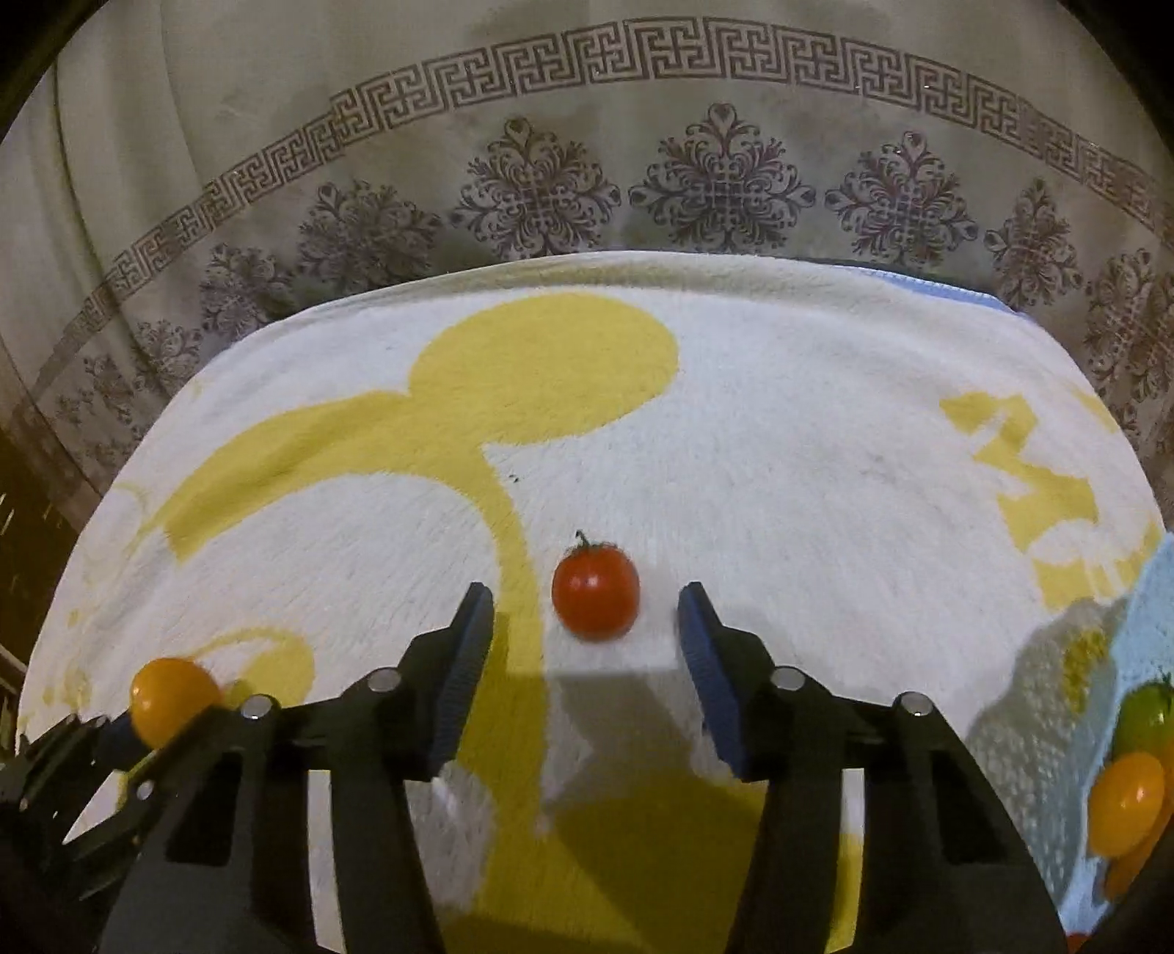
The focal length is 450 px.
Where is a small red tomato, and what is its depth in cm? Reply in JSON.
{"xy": [595, 593], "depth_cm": 12.3}
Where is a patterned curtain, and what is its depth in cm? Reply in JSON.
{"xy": [588, 184], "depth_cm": 30.1}
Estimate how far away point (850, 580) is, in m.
0.126
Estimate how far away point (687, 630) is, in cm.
11.3
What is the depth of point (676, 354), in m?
0.218
